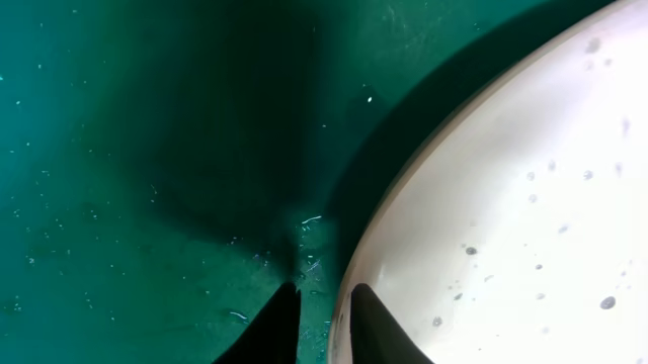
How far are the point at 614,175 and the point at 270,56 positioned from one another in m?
0.098

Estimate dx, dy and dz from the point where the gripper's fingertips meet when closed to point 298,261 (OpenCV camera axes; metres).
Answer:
(-0.007, -0.010, 0.003)

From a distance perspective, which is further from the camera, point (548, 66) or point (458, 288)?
point (458, 288)

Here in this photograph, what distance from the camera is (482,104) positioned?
0.083 m

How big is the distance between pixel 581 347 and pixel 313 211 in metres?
0.108

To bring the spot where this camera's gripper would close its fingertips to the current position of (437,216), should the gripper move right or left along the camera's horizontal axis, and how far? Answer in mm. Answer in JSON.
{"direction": "right", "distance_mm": 33}

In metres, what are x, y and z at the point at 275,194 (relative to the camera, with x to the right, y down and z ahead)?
(-0.014, 0.003, 0.090)

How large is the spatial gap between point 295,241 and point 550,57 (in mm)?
81

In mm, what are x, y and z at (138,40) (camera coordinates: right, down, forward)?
(-42, -32, 74)

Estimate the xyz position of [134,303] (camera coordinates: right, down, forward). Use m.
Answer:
(-0.060, 0.038, 0.102)

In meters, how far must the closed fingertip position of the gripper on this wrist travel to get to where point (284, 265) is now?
0.015

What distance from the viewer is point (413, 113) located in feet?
0.274

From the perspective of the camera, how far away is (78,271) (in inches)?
3.78

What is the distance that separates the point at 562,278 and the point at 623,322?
0.109 ft

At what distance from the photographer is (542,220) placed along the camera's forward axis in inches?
3.71

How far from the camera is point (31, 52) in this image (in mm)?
73

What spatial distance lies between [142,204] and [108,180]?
10mm

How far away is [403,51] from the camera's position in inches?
3.05

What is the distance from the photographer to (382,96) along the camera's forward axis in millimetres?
81

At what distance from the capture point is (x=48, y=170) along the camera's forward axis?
3.30 inches

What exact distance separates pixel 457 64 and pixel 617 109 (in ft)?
0.146

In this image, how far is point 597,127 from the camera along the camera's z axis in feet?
0.279

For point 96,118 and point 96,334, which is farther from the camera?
point 96,334

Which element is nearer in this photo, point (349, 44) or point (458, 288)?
point (349, 44)
